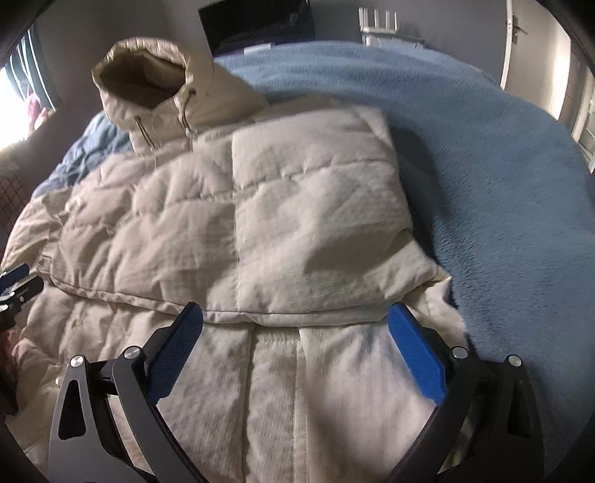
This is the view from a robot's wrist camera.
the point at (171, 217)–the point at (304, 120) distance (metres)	0.155
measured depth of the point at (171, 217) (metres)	0.167
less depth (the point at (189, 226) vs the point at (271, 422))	point at (271, 422)
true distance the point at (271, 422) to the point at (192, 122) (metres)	0.334
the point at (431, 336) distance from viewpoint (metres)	0.074
